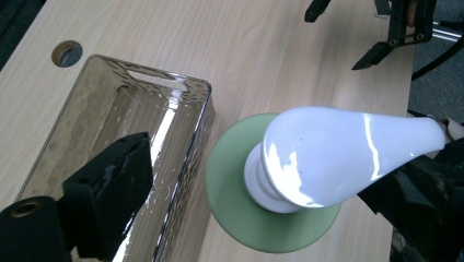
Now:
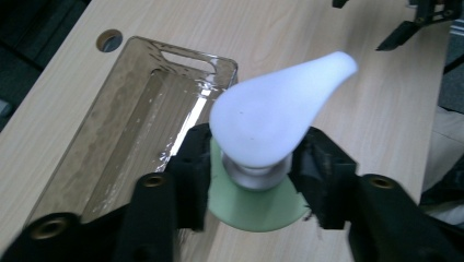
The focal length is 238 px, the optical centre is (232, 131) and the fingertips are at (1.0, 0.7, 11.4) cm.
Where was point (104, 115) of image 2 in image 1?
[65, 143]
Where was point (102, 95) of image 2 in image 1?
[61, 122]
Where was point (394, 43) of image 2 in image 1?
[369, 63]
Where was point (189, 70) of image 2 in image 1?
[159, 88]
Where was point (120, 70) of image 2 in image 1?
[81, 93]
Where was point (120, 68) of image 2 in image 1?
[81, 90]
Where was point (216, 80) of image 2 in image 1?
[188, 97]
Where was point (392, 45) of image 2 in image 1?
[367, 65]
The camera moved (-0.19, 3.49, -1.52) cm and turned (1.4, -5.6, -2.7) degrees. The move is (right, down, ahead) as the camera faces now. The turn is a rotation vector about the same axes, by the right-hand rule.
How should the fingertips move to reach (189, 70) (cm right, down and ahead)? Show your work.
Match in image 1: (159, 88)
Lens distortion: small
With the camera's turn undone = (159, 88) rotated by (-1.4, 5.6, 2.7) degrees = (186, 92)
Parallax in y = 92 - 70 = 22 px
Pixels from centre = 92 - 131 = -39 px
Depth = (focal length * move down - pixels from centre * move ahead) / parallax = (238 * 3.49 - (-39) * (-1.52)) / 22 = (830.62 - 59.28) / 22 = 771.34 / 22 = 35.1 cm
Right of the camera = (x - centre x) * depth / focal length = (189 - 232) * 35.1 / 238 = -6.3 cm
Down from the camera = (y - centre y) * depth / focal length = (70 - 131) * 35.1 / 238 = -9.0 cm
From the fingertips = (right, down, depth) - fingertips = (-6.3, -9.0, 35.1) - (1.0, 0.7, 11.4) = (-7.3, -9.7, 23.7) cm
Would the fingertips close on that exact spot? no
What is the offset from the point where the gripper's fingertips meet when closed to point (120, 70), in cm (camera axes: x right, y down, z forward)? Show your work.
Match in image 1: (81, 93)
Lens distortion: small
With the camera's turn undone = (81, 93) rotated by (-1.4, 5.6, 2.7) degrees = (114, 95)
Parallax in y = 95 - 70 = 25 px
Pixels from centre = 95 - 131 = -36 px
Depth = (focal length * move down - pixels from centre * move ahead) / parallax = (238 * 3.49 - (-36) * (-1.52)) / 25 = (830.62 - 54.72) / 25 = 775.9 / 25 = 31.0 cm
Right of the camera = (x - centre x) * depth / focal length = (120 - 232) * 31.0 / 238 = -14.6 cm
Down from the camera = (y - centre y) * depth / focal length = (70 - 131) * 31.0 / 238 = -7.9 cm
From the fingertips = (right, down, depth) - fingertips = (-14.6, -7.9, 31.0) - (1.0, 0.7, 11.4) = (-15.6, -8.6, 19.6) cm
Would the fingertips close on that exact spot? no
